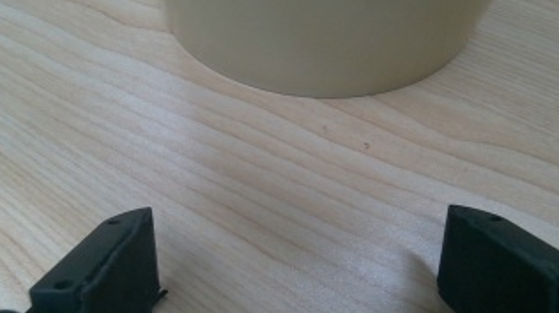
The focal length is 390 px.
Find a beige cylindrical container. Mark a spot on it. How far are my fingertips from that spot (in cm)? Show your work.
Where the fingertips would meet: at (296, 223), depth: about 11.2 cm
Beige cylindrical container: at (315, 43), depth: about 11.7 cm
Forward = object depth - fingertip depth = 11.7 - 11.2 = 0.5 cm
Right of the fingertips: about 0.6 cm
Down from the fingertips: about -5.5 cm
Straight-line distance = sqrt(forward^2 + right^2 + down^2) = sqrt(0.5^2 + 0.6^2 + (-5.5)^2) = 5.6 cm
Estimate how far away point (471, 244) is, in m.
0.08
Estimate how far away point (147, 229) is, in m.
0.08
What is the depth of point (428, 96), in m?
0.14
